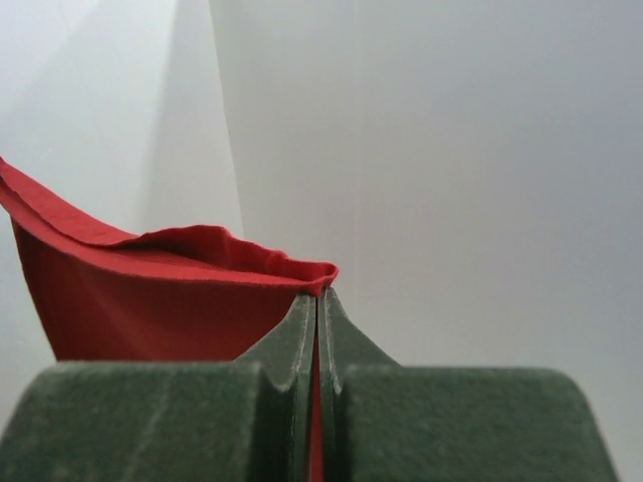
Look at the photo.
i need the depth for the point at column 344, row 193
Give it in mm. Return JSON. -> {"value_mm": 819}
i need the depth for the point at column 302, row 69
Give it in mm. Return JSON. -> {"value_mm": 768}
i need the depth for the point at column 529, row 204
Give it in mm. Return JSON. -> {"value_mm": 583}
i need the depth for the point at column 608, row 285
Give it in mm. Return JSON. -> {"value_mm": 554}
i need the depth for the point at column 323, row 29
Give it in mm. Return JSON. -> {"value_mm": 704}
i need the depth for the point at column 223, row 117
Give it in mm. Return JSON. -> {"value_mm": 964}
